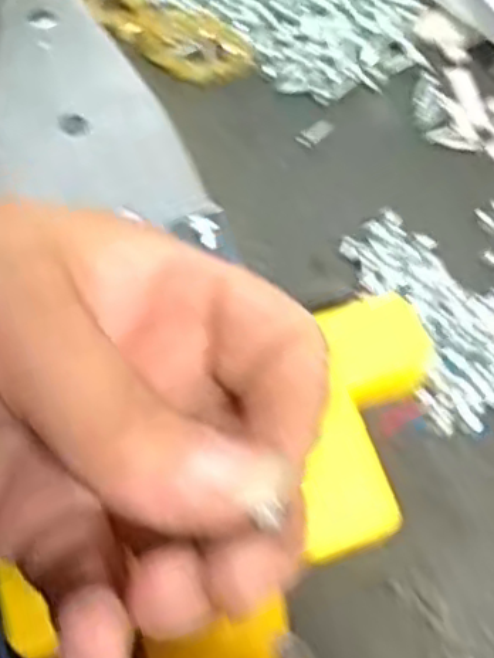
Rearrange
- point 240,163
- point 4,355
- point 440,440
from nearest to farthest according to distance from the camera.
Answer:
point 4,355 < point 440,440 < point 240,163

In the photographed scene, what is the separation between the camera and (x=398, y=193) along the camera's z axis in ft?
0.986

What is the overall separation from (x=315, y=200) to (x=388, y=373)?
3.35 inches

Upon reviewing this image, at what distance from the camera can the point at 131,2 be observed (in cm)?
30.8

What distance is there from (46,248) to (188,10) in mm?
187

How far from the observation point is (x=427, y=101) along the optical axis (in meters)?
0.311

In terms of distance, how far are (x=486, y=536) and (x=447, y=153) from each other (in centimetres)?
13.4

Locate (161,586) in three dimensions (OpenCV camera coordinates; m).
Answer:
(-0.015, 0.042, 0.148)

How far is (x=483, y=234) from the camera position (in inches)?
11.79

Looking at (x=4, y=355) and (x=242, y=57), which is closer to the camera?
(x=4, y=355)

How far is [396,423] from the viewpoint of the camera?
0.274m

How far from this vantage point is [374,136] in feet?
1.006

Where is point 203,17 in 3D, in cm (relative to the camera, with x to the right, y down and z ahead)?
(-1.7, -12.1, 30.7)

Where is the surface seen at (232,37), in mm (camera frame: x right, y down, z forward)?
(-6, -113, 307)

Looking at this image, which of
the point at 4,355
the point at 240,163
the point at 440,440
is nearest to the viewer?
the point at 4,355

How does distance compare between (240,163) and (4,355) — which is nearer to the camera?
(4,355)

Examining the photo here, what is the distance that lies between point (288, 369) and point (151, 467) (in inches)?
1.48

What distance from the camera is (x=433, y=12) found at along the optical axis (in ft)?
1.051

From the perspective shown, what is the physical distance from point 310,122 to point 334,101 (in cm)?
1.3

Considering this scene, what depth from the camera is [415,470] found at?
268 mm

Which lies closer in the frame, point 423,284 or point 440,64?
point 423,284

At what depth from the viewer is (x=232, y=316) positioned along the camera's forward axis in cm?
17.7

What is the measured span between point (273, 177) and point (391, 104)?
0.056 m
